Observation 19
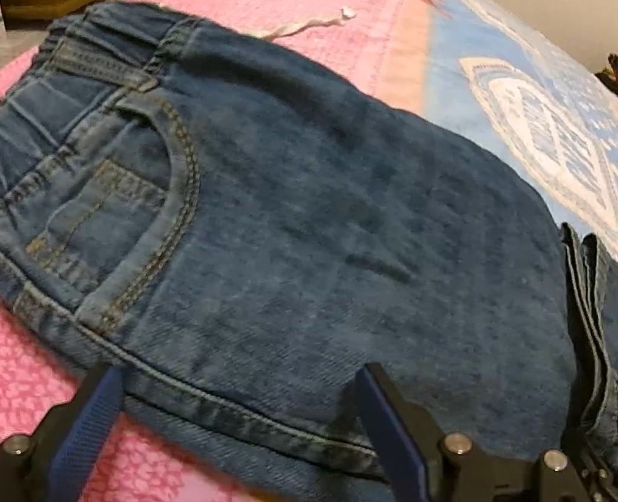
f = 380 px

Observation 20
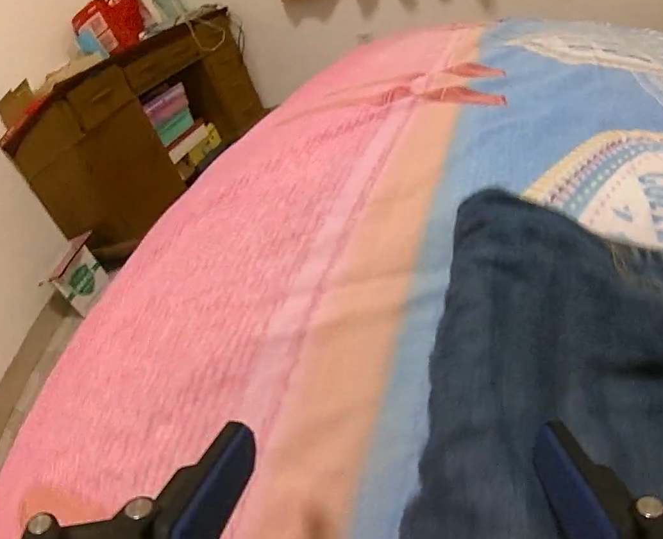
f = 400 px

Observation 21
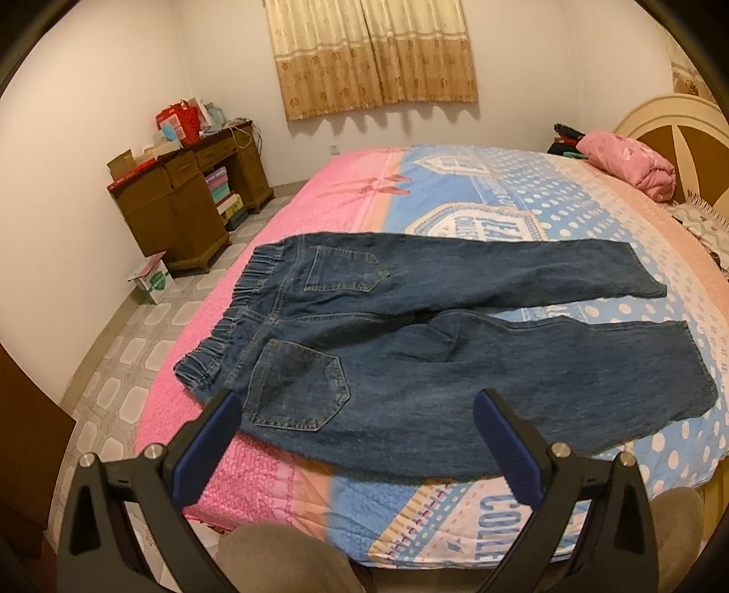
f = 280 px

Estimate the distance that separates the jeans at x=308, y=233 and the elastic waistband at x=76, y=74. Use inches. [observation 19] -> 5.5 inches
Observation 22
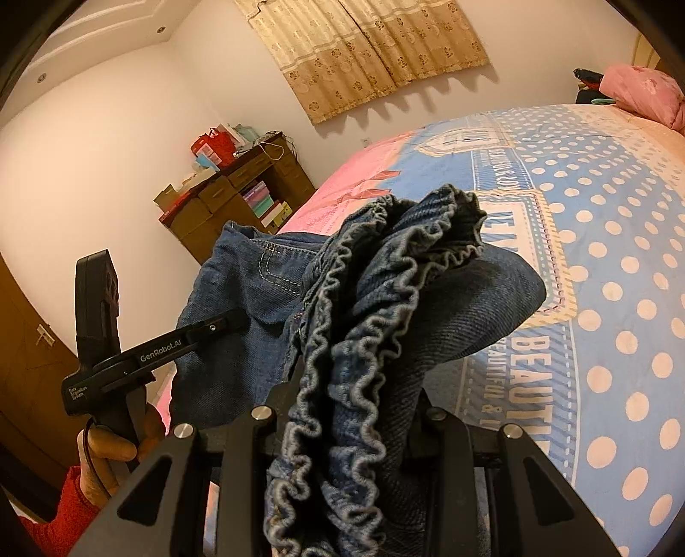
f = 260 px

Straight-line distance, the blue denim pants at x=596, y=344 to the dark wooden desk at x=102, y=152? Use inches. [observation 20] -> 61.4 inches
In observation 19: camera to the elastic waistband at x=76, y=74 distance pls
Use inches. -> 5.7 inches
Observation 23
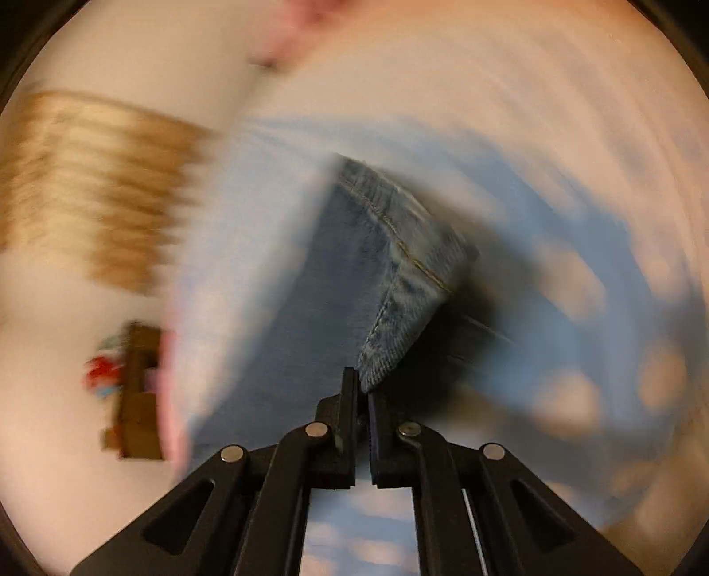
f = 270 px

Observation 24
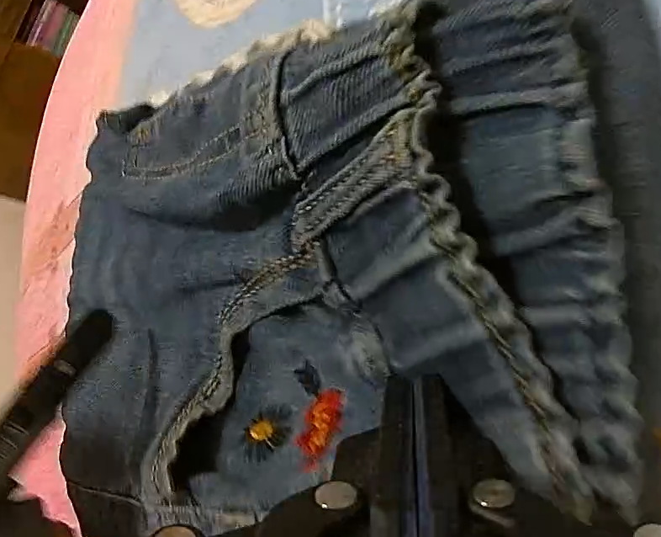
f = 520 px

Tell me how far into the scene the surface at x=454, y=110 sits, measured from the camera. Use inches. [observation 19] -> 13.7 inches
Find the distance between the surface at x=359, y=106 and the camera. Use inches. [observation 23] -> 10.0 inches
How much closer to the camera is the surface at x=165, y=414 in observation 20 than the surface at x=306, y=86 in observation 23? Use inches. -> 9.6 inches
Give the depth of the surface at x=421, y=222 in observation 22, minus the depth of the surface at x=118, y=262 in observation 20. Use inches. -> -57.2 inches
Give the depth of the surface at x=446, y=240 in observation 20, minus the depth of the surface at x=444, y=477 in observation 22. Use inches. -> 7.2 inches
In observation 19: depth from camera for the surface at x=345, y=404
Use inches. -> 5.2 inches
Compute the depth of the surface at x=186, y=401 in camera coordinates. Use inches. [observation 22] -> 6.9 inches
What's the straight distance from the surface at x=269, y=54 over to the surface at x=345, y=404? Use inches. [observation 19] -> 6.8 inches
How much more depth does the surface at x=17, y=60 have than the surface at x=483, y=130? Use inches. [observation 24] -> 55.0 inches
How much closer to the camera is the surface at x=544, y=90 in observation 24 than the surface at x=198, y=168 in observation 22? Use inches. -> 69.3 inches
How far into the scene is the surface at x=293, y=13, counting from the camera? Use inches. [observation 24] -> 10.8 inches
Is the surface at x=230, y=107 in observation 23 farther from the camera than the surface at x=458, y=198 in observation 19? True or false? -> True
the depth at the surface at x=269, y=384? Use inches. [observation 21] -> 13.4 inches
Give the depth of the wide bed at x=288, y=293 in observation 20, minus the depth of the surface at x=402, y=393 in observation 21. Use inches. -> -4.2 inches
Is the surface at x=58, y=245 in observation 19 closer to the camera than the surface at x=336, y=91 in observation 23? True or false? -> True
